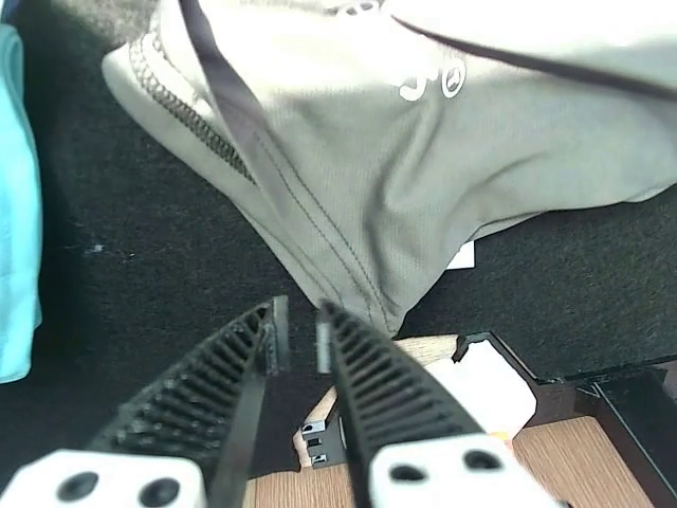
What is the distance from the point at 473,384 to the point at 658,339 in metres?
0.100

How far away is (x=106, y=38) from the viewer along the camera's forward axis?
162 millimetres

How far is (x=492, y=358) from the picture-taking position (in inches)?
9.76

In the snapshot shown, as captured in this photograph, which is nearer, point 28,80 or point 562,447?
point 28,80

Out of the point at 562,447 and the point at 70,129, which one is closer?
the point at 70,129

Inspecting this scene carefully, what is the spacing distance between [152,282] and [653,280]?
0.236 m

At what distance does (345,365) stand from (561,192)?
132mm

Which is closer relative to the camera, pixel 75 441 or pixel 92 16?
pixel 92 16

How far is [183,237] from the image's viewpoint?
202 mm

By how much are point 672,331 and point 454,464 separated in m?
0.239

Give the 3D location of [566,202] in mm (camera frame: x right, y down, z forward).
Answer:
(96, -18, 195)

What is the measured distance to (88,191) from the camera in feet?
0.619

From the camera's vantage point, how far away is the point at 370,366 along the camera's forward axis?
103mm

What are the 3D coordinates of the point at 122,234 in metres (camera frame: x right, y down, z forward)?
(-0.085, -0.005, 0.199)

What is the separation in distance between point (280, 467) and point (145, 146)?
20.9 centimetres

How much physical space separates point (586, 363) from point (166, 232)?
0.735ft

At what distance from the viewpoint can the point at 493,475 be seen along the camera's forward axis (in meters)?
0.073

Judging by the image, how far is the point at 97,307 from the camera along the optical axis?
217 millimetres

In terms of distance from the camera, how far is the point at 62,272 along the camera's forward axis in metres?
0.207

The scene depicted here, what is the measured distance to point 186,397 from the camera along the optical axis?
0.303 ft

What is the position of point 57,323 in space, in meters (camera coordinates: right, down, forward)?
(-0.123, 0.035, 0.221)
